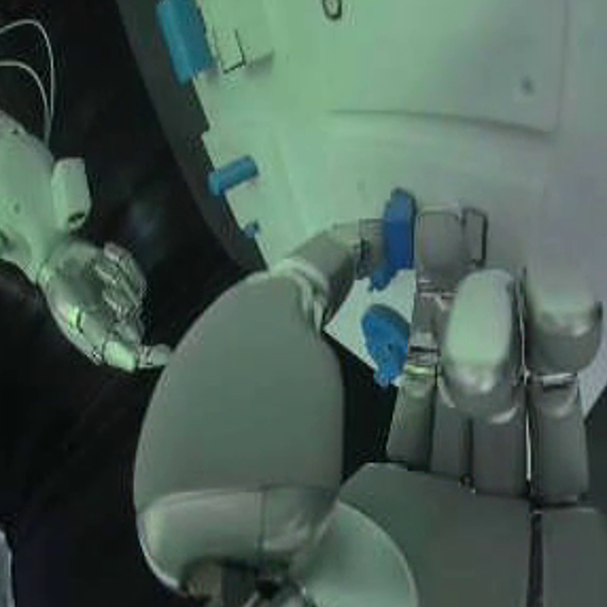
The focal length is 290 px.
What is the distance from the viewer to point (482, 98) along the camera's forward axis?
2.73 inches

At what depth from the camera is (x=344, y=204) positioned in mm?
170

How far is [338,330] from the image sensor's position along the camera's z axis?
0.991 feet

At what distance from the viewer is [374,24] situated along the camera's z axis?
0.085 metres

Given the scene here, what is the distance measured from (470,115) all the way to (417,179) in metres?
0.040

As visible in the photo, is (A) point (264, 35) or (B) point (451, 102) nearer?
(B) point (451, 102)

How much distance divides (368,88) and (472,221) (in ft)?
0.204

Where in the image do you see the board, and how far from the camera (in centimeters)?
(501, 5), 4.9 centimeters

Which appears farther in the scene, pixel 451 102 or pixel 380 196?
pixel 380 196

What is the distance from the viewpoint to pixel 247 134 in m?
0.224

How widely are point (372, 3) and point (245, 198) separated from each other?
22.6 centimetres

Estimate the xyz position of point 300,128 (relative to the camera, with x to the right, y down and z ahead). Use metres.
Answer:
(-0.005, -0.087, 0.168)

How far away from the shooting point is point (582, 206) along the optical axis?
0.202 ft

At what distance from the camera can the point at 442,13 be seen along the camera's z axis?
0.210 ft

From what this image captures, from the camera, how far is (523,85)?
57 millimetres

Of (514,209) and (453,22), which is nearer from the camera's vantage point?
(453,22)

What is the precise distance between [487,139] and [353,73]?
0.060 metres

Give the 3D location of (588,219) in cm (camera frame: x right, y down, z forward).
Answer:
(9.3, -2.4, 6.1)
